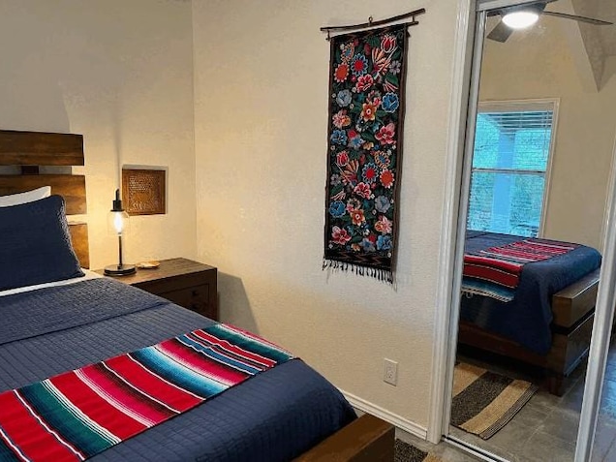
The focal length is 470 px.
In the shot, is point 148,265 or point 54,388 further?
point 148,265

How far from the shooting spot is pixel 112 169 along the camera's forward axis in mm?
2791

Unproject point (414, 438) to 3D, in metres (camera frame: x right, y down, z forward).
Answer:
(0.51, 0.99, 2.23)

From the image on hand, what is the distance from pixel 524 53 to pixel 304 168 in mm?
1172

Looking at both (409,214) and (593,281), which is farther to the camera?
(409,214)

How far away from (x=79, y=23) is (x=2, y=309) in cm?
165

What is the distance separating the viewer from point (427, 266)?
212 cm

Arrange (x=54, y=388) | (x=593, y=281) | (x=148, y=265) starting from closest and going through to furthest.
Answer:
(x=54, y=388), (x=593, y=281), (x=148, y=265)

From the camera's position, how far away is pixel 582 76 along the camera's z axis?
1.80 meters

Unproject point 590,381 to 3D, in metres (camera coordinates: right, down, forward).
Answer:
(1.07, 0.57, 1.77)

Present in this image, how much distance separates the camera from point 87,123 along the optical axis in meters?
2.65

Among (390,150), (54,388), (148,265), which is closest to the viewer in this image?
(54,388)

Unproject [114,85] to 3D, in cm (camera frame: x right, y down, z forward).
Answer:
(-113, -85, 273)

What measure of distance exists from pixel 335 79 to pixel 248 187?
0.90 m

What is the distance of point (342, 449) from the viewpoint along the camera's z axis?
1.27m

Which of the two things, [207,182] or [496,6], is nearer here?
[496,6]

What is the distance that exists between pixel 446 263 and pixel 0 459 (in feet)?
5.54

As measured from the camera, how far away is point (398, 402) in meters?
2.32

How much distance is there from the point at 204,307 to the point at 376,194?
51.0 inches

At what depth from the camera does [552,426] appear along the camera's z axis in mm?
2076

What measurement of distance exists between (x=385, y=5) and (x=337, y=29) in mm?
271

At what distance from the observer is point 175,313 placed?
5.82 feet

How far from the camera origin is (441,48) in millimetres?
1974
